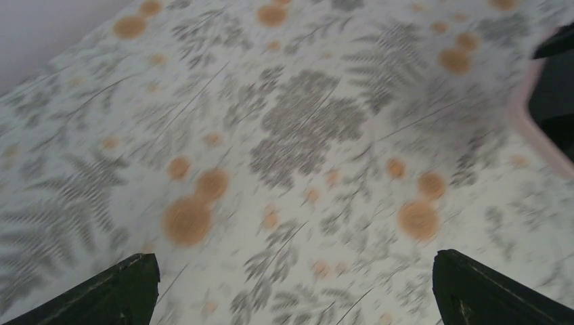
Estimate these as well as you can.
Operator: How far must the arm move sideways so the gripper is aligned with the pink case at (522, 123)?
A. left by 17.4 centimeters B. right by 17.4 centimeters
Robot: B. right by 17.4 centimeters
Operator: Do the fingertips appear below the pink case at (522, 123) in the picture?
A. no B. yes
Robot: B. yes
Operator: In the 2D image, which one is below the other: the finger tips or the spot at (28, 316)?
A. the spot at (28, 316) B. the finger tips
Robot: A. the spot at (28, 316)
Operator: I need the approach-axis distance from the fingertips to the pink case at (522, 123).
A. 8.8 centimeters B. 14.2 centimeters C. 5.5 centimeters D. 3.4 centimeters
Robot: B. 14.2 centimeters
